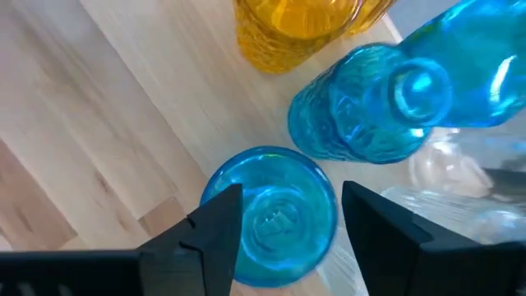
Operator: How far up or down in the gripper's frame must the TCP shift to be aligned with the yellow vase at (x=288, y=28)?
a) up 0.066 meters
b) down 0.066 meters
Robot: a
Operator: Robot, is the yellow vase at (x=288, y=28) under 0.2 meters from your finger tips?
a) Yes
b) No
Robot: a
